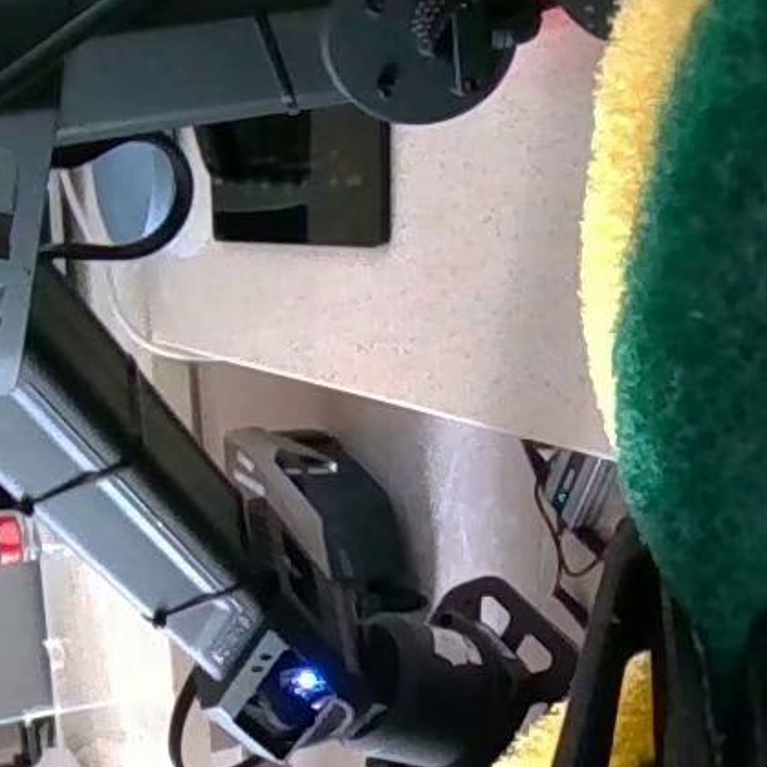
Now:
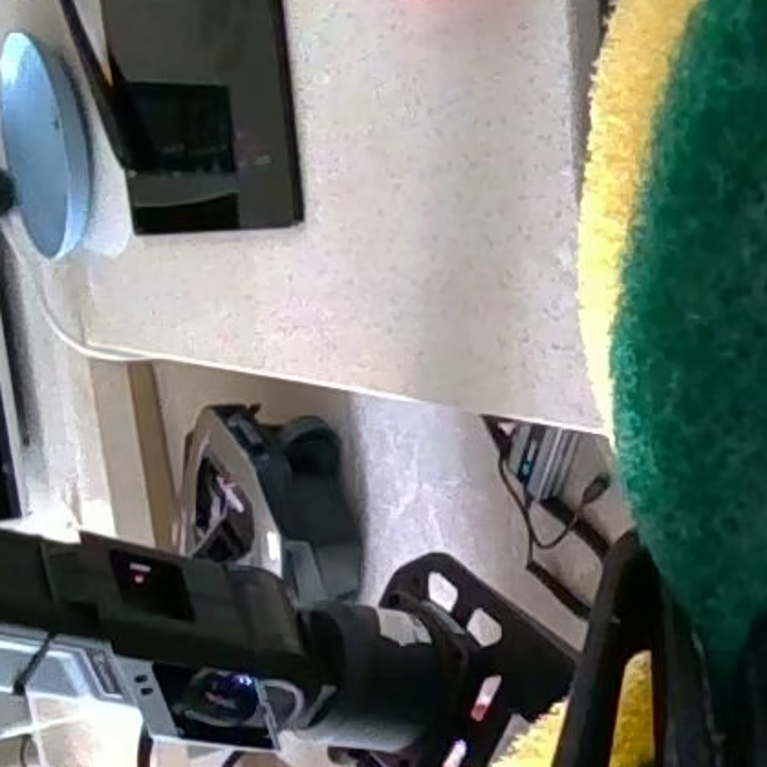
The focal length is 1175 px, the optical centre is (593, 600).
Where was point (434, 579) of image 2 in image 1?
[487, 602]
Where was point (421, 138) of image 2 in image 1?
[518, 174]
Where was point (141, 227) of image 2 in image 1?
[221, 233]
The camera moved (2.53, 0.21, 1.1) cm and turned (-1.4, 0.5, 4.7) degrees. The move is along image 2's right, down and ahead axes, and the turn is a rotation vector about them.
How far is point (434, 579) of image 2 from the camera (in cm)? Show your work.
Match in image 1: (487, 602)
Lens distortion: small
With the camera's turn undone = (487, 602) rotated by (1.4, -0.5, -4.7) degrees = (476, 582)
Parallax in x = 476 − 434 = 42 px
Pixels from centre = 476 − 593 = -117 px
Depth = (focal length × move right − pixels from centre × move ahead) / parallax = (1175 × 2.53 − (-117) × 1.1) / 42 = (2972.75 − (-128.7)) / 42 = 3101.45 / 42 = 73.8 cm
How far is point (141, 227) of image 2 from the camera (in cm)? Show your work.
Match in image 1: (221, 233)
Lens distortion: small
With the camera's turn undone = (221, 233) rotated by (1.4, -0.5, -4.7) degrees = (176, 233)
Parallax in x = 176 − 141 = 35 px
Pixels from centre = 176 − 593 = -417 px
Depth = (focal length × move right − pixels from centre × move ahead) / parallax = (1175 × 2.53 − (-417) × 1.1) / 35 = (2972.75 − (-458.7)) / 35 = 3431.45 / 35 = 98.0 cm
